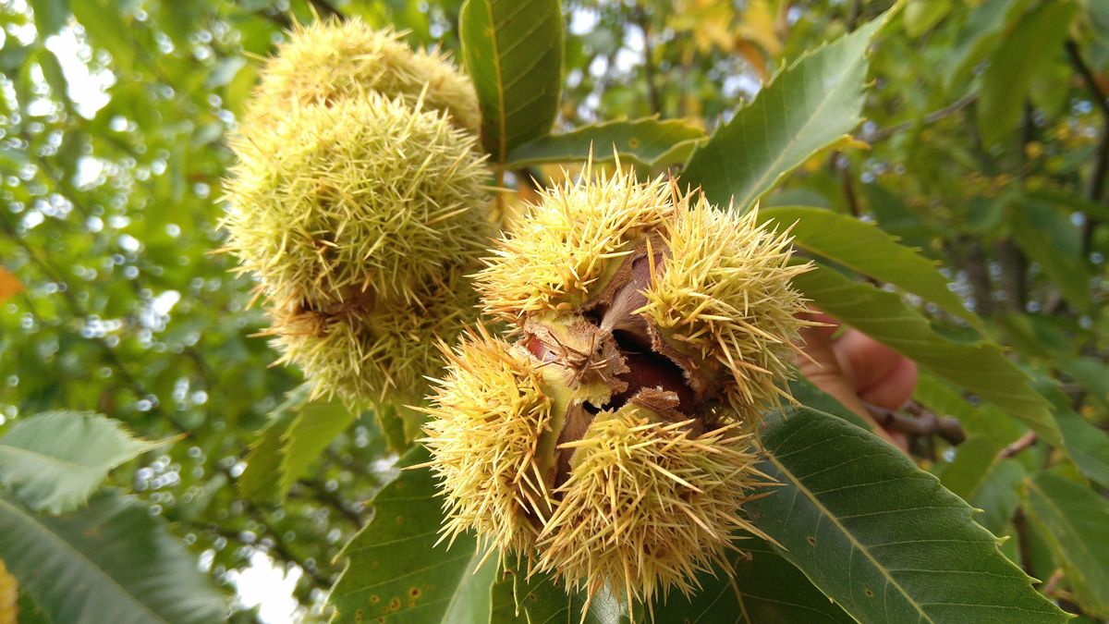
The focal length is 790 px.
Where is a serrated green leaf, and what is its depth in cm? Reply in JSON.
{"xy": [883, 530], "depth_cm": 16.9}
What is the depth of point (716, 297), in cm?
14.9
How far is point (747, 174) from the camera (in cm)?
20.8
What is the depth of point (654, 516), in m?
0.142
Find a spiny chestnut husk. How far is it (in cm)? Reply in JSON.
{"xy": [617, 385], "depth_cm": 15.2}
